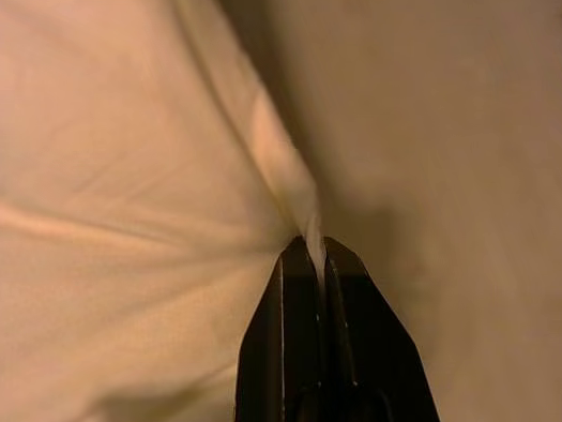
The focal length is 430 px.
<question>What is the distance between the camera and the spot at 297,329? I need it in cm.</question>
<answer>approximately 7.1 cm</answer>
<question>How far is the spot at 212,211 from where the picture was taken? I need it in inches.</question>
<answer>approximately 4.4 in</answer>
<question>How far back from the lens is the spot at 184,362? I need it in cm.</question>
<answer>approximately 10.3 cm</answer>
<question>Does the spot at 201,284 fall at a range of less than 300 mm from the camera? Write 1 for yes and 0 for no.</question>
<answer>1</answer>
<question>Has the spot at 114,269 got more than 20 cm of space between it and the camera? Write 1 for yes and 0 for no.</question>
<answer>0</answer>
